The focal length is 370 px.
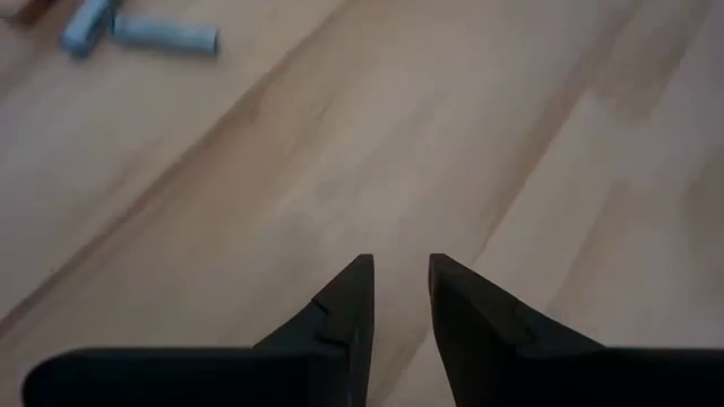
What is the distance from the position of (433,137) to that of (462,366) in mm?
136

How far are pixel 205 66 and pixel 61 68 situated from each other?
5.7 centimetres

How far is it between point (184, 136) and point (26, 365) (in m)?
0.10

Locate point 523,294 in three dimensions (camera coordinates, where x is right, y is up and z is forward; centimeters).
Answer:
(8.2, -4.6, 18.9)

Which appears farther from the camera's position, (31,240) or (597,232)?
(597,232)

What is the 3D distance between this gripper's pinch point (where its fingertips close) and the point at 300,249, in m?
0.07

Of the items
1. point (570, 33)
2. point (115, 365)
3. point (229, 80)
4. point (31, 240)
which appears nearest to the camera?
point (115, 365)

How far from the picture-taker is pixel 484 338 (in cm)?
6.7

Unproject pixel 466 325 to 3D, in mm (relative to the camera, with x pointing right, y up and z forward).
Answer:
(21, -24, 75)

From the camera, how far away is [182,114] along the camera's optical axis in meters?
0.16

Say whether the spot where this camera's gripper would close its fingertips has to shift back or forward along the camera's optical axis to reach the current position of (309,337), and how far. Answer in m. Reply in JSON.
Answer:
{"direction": "back", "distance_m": 0.050}

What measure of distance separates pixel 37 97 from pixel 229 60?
7.8 cm

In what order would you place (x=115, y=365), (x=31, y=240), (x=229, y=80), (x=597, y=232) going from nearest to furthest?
(x=115, y=365) → (x=31, y=240) → (x=229, y=80) → (x=597, y=232)

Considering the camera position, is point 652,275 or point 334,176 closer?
point 334,176

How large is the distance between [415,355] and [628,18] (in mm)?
269

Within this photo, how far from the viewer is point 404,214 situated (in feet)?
0.59

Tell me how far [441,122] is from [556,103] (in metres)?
0.08

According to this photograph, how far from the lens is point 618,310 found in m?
0.20

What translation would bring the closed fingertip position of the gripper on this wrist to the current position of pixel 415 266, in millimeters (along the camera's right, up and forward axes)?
(15, -10, 68)

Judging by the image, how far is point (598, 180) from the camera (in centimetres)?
21.7

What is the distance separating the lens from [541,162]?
209 millimetres

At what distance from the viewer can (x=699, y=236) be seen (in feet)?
0.75

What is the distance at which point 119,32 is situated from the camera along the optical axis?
16.0cm

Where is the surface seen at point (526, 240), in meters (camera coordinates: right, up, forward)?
(0.087, -0.018, 0.196)

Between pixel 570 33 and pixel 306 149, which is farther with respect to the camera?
pixel 570 33

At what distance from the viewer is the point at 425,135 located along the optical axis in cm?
19.3

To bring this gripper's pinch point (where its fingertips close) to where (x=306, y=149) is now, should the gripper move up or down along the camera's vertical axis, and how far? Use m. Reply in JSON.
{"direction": "up", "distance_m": 0.046}
